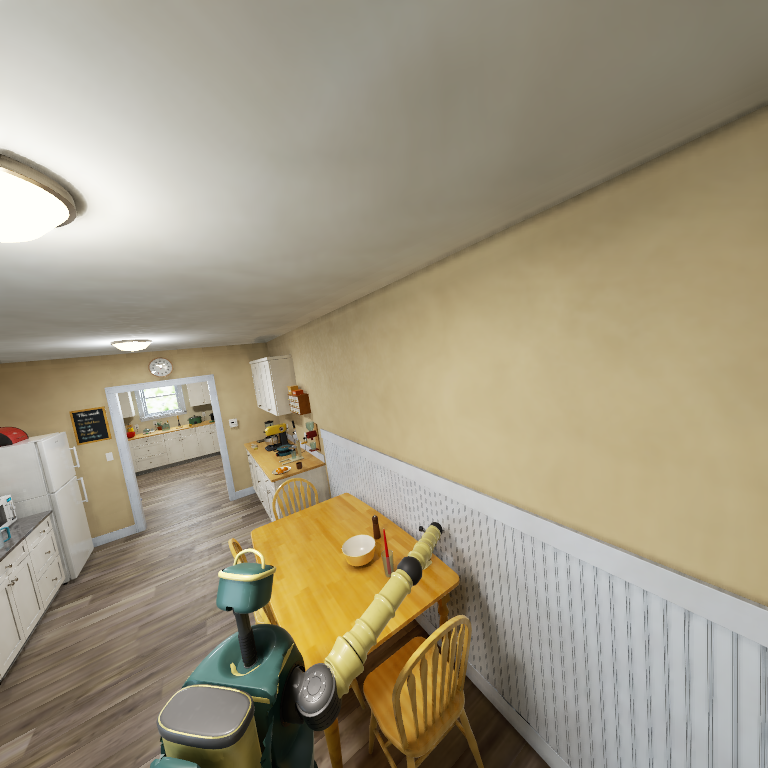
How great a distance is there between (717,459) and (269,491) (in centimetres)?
394.7

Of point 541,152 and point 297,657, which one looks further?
point 297,657

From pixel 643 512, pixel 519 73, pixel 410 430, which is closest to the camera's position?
pixel 519 73

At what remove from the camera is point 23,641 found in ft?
8.124

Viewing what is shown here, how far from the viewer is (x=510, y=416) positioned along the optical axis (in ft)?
4.452

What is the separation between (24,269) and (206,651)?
9.321ft

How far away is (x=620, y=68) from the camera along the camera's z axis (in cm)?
52.7

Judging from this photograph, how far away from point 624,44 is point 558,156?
0.968 ft

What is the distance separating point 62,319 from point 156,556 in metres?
3.274

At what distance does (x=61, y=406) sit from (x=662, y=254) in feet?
19.508

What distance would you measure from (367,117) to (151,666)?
363.8 cm

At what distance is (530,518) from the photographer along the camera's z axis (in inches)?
52.38

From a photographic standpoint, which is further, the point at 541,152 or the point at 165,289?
the point at 165,289

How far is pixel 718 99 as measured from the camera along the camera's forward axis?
2.082 feet

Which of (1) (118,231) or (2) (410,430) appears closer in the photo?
(1) (118,231)

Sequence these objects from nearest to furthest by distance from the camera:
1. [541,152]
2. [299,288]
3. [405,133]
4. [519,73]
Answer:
1. [519,73]
2. [405,133]
3. [541,152]
4. [299,288]

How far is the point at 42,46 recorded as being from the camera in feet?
1.264

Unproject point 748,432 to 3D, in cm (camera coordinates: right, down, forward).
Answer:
(96.3, 12.8, 77.2)

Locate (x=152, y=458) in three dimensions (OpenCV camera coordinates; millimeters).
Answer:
(-5603, 1803, 7071)

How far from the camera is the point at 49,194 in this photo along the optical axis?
0.630 meters

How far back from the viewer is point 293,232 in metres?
1.019

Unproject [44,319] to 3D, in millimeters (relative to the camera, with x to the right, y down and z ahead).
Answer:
(-2053, -390, 1767)

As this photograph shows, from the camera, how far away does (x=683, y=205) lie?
80.3cm
